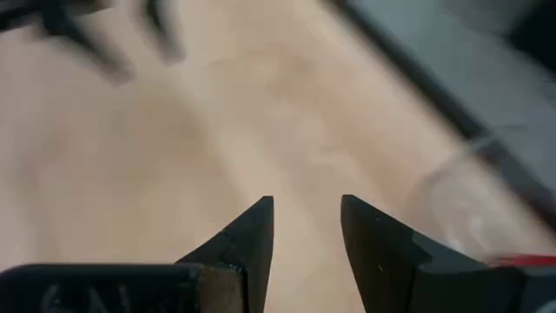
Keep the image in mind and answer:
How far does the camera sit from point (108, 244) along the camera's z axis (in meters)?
0.271

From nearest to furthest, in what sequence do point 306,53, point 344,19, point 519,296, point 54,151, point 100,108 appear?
point 519,296, point 54,151, point 100,108, point 306,53, point 344,19

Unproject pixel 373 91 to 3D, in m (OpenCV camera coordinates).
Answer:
(0.141, -0.097, 0.415)

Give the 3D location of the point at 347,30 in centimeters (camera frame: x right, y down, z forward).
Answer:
(11.5, -21.1, 46.8)

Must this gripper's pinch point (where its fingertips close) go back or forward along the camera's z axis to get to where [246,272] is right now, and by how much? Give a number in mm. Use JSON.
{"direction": "back", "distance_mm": 50}

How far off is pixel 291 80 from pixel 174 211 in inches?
9.28

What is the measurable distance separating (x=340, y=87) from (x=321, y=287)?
0.884 ft

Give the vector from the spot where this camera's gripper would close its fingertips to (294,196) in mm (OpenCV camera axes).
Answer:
(8, 27, 213)

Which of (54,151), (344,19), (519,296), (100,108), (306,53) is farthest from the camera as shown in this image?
(344,19)

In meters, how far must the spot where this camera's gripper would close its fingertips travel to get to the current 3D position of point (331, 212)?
0.220

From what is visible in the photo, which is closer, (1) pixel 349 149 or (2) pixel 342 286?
(2) pixel 342 286

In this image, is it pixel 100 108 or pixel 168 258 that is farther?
pixel 100 108

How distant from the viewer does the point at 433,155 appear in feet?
1.234

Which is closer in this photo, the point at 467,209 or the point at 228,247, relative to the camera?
the point at 228,247

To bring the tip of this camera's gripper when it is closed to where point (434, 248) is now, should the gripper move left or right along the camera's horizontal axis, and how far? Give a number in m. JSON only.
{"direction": "right", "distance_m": 0.025}

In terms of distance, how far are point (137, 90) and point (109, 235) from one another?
18.0cm

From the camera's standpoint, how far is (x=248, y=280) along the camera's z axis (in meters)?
0.061

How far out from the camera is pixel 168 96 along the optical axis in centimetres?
35.9

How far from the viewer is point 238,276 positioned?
53 mm

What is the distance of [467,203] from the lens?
34.8 centimetres

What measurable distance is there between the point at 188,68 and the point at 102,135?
0.140 metres

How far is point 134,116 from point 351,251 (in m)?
0.325

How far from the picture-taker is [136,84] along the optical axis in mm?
360

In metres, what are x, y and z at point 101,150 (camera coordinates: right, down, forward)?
(-0.199, -0.007, 0.313)

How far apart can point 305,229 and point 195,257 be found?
0.840 feet

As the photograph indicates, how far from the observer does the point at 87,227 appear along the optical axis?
0.275 meters

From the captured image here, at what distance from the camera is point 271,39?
0.433 meters
